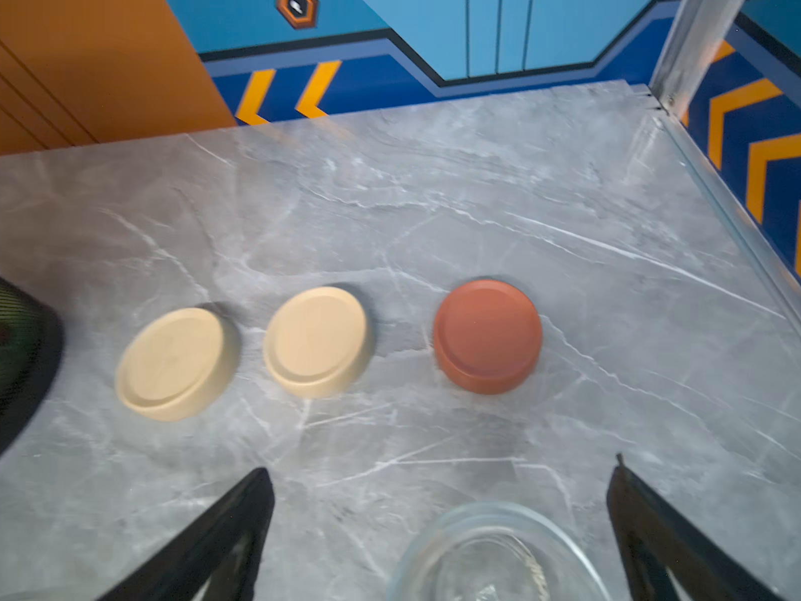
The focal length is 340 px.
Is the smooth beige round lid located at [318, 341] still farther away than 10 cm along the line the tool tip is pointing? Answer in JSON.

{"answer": true}

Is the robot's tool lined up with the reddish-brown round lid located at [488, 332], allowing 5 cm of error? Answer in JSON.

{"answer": false}

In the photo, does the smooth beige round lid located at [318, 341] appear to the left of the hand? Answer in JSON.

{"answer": true}

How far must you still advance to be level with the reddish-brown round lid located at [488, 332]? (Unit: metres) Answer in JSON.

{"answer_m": 0.154}

